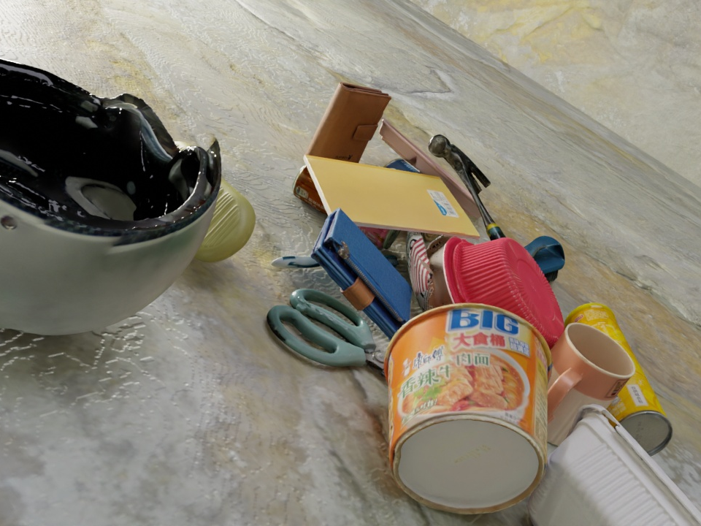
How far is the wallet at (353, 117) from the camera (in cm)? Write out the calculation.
Edges: (367, 87), (333, 159)
Real span across the view ≈ 12.1 cm
Span in the image = √((367 - 333)² + (159 - 87)²) = 80 px
Focal length ≈ 670 px
Distance from the camera = focal length · real span / span in the image = 670 · 12.1 / 80 = 101.3 cm
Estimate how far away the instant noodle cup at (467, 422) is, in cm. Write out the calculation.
Edges: (467, 303), (467, 514)
Real span across the view ≈ 17.4 cm
Span in the image = 514 - 303 = 211 px
Distance from the camera = focal length · real span / span in the image = 670 · 17.4 / 211 = 55.3 cm
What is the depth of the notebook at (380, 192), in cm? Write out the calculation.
Edges: (304, 158), (478, 235)
Real span across the view ≈ 24.5 cm
Span in the image = √((478 - 304)² + (235 - 158)²) = 190 px
Distance from the camera = focal length · real span / span in the image = 670 · 24.5 / 190 = 86.4 cm
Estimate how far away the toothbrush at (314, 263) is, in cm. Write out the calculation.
Edges: (271, 262), (397, 260)
Real span across the view ≈ 14.8 cm
Span in the image = √((397 - 271)² + (262 - 260)²) = 126 px
Distance from the camera = focal length · real span / span in the image = 670 · 14.8 / 126 = 78.7 cm
